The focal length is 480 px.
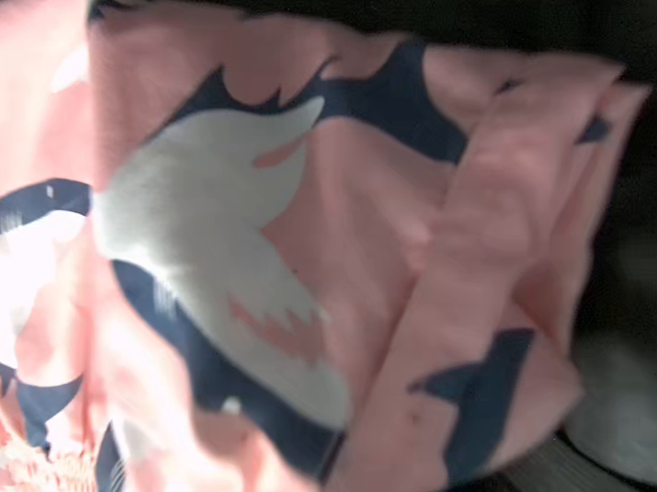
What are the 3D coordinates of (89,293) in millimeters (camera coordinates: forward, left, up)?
(191, 103, -19)

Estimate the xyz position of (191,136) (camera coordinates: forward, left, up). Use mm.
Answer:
(112, 33, 25)

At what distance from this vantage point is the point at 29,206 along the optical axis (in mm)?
190

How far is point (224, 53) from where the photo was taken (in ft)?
0.41

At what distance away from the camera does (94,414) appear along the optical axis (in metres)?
0.20

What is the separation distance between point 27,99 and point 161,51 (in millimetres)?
103

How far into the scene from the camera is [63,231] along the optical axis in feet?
0.61

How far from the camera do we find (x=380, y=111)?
0.12 metres

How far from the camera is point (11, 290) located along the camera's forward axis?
7.54 inches

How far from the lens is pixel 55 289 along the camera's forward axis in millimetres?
190

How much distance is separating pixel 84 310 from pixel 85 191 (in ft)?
0.16

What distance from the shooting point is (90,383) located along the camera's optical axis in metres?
0.20

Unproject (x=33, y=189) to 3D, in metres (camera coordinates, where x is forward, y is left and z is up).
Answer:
(0.189, 0.127, 0.023)

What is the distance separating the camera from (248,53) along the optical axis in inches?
5.03
